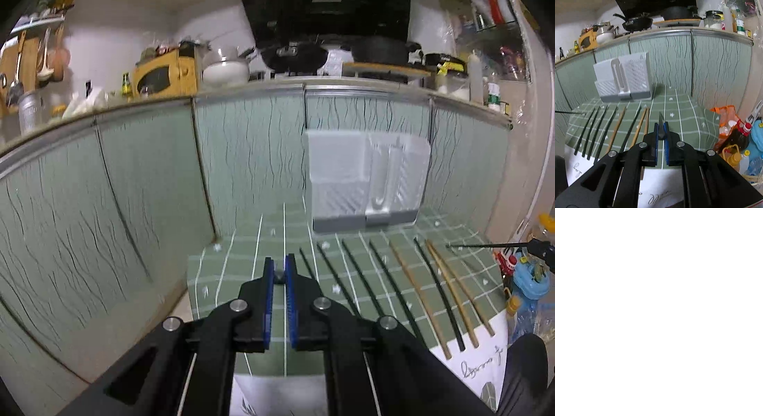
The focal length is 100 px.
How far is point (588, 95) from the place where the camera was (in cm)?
78.3

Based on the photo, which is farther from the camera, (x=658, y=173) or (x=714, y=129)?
(x=714, y=129)

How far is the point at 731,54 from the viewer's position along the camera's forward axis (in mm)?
433

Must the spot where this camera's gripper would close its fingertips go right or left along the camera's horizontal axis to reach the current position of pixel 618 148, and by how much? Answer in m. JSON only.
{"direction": "left", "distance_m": 0.108}

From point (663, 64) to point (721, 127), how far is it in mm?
571

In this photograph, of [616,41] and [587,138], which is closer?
[587,138]

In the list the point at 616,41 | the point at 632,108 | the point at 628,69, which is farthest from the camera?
the point at 616,41

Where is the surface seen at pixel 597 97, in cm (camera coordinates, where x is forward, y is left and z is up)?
(47.4, 34.8, 3.7)

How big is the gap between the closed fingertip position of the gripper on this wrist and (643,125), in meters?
0.164

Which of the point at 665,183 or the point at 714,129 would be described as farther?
the point at 714,129

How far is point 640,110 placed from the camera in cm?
34.5

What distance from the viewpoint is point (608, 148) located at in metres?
0.217

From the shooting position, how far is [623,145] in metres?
0.230

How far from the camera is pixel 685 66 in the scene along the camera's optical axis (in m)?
0.597

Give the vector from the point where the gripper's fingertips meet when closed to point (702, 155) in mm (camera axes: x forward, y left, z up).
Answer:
(-61, -34, -10)

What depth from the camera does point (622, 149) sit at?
220 mm

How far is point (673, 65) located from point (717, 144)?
582 millimetres

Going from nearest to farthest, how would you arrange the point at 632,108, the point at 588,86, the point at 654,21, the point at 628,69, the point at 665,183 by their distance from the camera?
1. the point at 665,183
2. the point at 628,69
3. the point at 632,108
4. the point at 588,86
5. the point at 654,21

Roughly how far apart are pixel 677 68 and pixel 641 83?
0.367 meters

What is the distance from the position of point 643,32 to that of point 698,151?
717 millimetres

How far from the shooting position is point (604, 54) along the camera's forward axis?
0.711 m

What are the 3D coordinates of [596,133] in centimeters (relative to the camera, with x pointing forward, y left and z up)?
(26.1, 20.1, -9.6)

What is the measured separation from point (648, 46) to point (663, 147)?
24.61 inches

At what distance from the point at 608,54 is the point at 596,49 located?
0.193 metres

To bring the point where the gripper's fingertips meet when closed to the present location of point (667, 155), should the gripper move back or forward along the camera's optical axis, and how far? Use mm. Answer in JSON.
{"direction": "back", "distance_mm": 56}

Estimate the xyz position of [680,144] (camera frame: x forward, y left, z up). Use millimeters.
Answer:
(80, -19, -36)

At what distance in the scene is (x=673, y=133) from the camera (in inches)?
3.96
